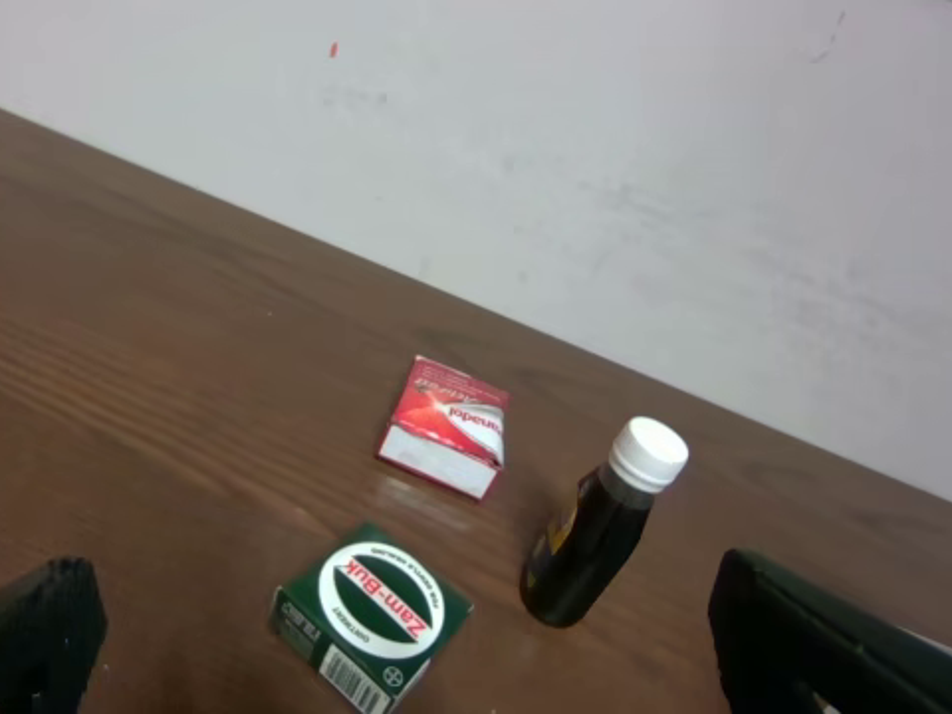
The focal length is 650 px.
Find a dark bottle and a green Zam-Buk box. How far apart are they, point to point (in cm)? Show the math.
Dark bottle: pixel (582, 548), depth ≈ 29.9 cm
Green Zam-Buk box: pixel (367, 613), depth ≈ 25.8 cm
Offset across the image ≈ 9.9 cm
Depth offset = 29.9 − 25.8 = 4.1 cm
Distance = √(offset across the image² + depth offset²) = √(9.9² + 4.1²) = 10.7 cm
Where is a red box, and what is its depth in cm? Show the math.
Location: (441, 439)
Edges: (397, 406), (502, 449)
Size in the image = √((502 − 397)² + (449 − 406)²) = 113 px
True size ≈ 6.5 cm
Depth = focal length × true size ÷ size in the image = 650 × 6.5 ÷ 113 = 37.4 cm
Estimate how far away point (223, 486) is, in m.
0.33
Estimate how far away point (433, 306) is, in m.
0.58
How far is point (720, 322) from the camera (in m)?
0.56
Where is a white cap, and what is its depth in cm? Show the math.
Location: (649, 447)
Edges: (619, 434), (675, 475)
Size in the image = √((675 − 619)² + (475 − 434)²) = 69 px
True size ≈ 2.9 cm
Depth = focal length × true size ÷ size in the image = 650 × 2.9 ÷ 69 = 27.3 cm
